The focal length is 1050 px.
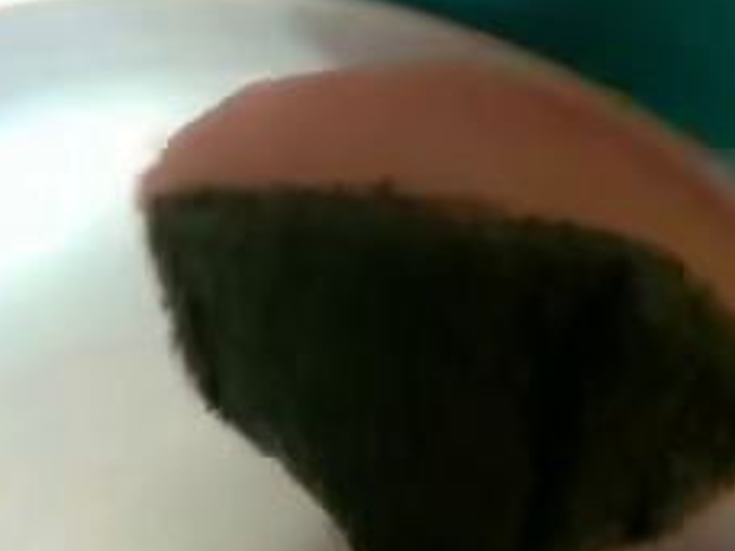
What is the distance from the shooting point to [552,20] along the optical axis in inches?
4.32

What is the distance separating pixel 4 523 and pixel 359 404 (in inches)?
3.01

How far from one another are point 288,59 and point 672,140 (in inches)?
1.62

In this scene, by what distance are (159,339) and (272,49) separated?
38mm

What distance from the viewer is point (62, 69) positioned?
12.0 centimetres

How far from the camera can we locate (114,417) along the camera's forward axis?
131 mm

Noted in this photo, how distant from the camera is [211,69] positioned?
114 millimetres

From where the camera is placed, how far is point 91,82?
120 millimetres

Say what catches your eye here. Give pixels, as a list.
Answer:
- dark green sponge (462, 359)

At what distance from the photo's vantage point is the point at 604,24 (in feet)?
0.355

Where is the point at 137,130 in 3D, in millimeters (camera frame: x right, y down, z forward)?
(-26, -17, 121)

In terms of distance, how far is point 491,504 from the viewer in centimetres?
7.6

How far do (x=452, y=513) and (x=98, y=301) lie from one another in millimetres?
67

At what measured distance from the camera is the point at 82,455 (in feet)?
0.436

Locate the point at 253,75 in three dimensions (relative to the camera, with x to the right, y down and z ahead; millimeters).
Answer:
(-12, -21, 112)
